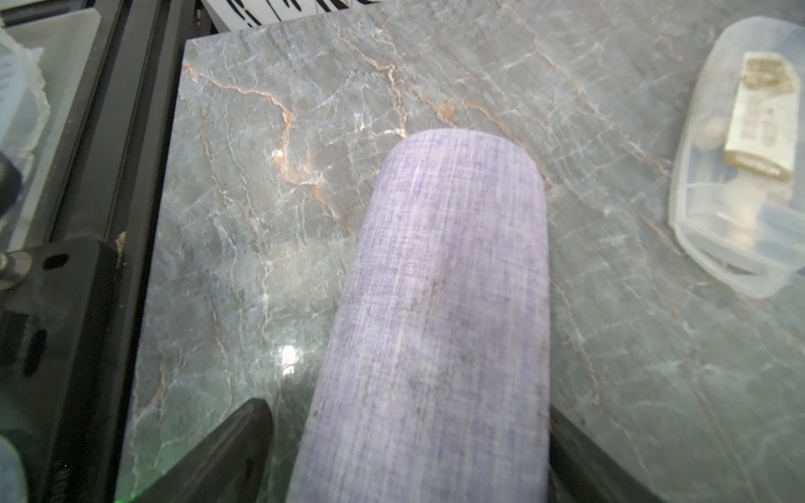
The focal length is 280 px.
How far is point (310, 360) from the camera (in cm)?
10.9
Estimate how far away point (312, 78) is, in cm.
17.1
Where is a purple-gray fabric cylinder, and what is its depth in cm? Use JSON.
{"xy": [426, 425], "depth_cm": 6.8}
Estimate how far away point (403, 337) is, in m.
0.077
